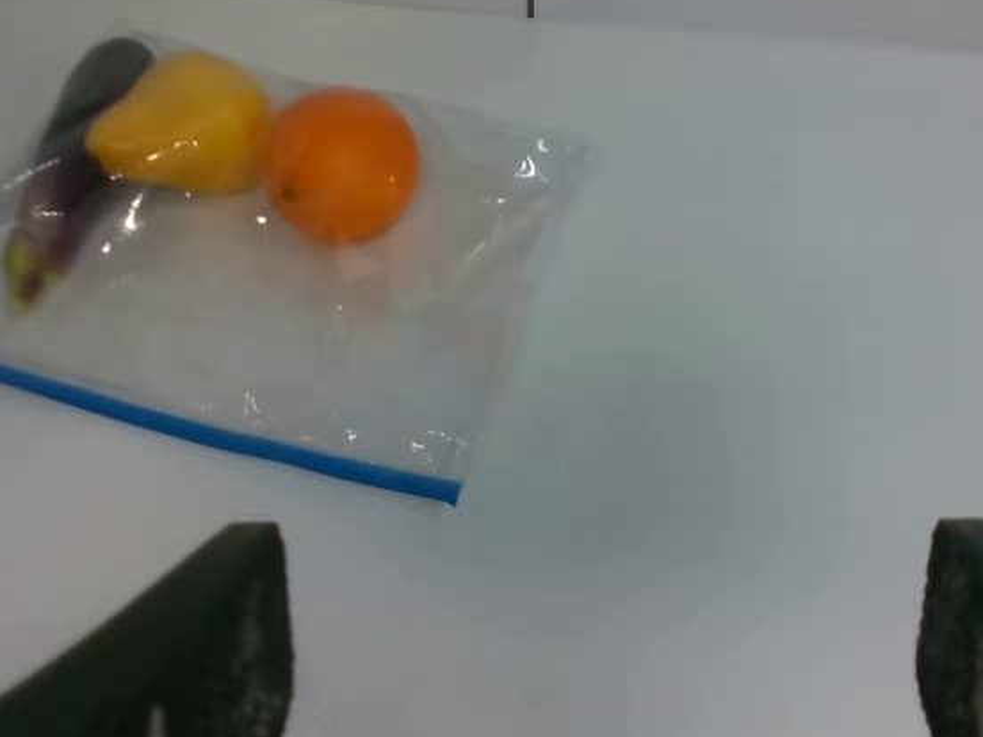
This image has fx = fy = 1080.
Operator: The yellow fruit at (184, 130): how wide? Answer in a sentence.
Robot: The real width of the yellow fruit at (184, 130) is roughly 7.0 cm.
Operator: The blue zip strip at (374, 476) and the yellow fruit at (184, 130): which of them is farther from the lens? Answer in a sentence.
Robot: For the blue zip strip at (374, 476) versus the yellow fruit at (184, 130), the deeper object is the yellow fruit.
